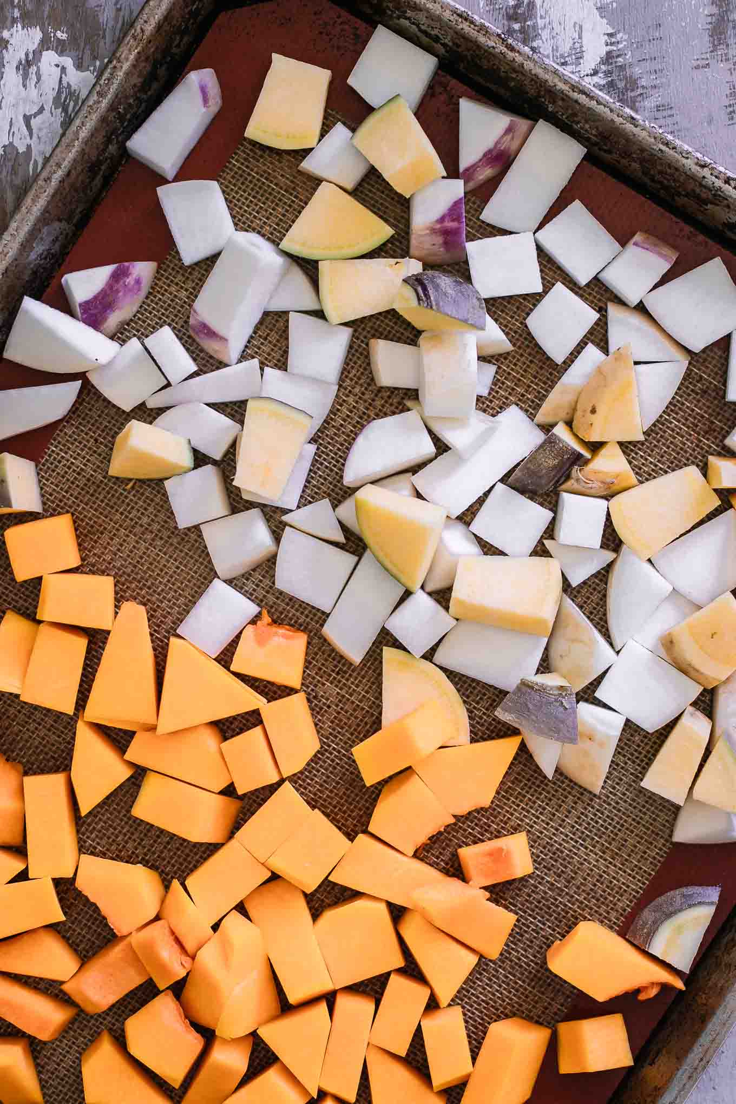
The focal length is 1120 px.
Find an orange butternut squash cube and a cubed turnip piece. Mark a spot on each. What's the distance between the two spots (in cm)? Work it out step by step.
Orange butternut squash cube: pixel (607, 964), depth ~ 41.5 cm
Cubed turnip piece: pixel (236, 295), depth ~ 40.8 cm
Gap across the image ~ 28.1 cm
Depth gap = 41.5 - 40.8 = 0.7 cm
Straight-line distance = sqrt(gap across the image**2 + depth gap**2) = sqrt(28.1**2 + 0.7**2) = 28.1 cm
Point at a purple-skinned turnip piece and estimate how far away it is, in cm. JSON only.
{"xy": [177, 124], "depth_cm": 41.0}
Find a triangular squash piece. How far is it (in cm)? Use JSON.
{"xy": [126, 675], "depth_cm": 41.3}
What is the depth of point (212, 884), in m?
0.415
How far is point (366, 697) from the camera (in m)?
0.422
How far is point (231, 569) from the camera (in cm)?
41.8
